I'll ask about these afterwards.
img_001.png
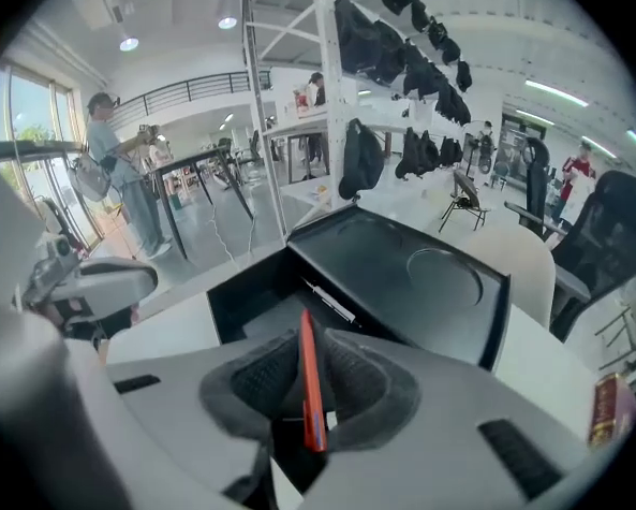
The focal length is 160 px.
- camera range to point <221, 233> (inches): 59
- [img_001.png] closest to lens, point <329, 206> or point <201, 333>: point <201, 333>
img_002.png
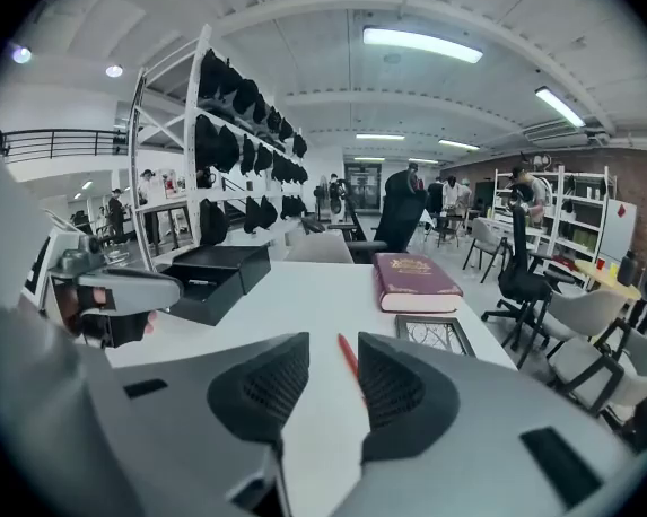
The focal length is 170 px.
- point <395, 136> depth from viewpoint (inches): 130
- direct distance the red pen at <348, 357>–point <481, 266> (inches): 117
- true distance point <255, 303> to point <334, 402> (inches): 10
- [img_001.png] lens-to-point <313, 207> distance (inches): 28
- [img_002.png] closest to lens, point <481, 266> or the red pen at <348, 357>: red pen at <348, 357>
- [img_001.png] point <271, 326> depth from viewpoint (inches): 7
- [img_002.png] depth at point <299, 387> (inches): 4
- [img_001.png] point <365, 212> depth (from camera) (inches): 10
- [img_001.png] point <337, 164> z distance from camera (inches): 18
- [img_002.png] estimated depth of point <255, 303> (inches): 14
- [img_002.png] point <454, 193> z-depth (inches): 108
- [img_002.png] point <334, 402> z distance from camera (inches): 6
